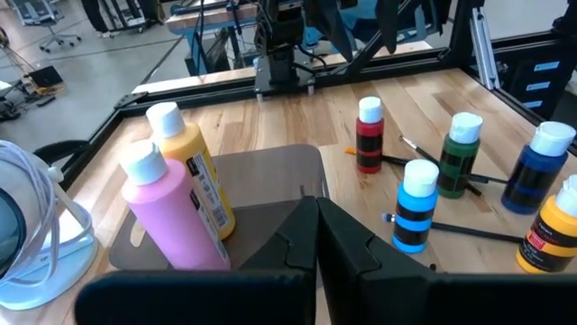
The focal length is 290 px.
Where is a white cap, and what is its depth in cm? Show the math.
Location: (554, 136)
Edges: (546, 155), (559, 122)
Apparent size = sqrt((559 - 546)^2 + (155 - 122)^2) = 35 px
True size: about 3.2 cm
Depth = focal length * true size / apparent size = 290 * 3.2 / 35 = 26.5 cm
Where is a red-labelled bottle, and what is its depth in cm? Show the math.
Location: (370, 120)
Edges: (356, 134), (382, 134)
Apparent size = 382 - 356 = 26 px
True size: about 3.2 cm
Depth = focal length * true size / apparent size = 290 * 3.2 / 26 = 35.7 cm
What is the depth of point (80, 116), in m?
2.702
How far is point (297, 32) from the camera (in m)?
0.558
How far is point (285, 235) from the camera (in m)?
0.074
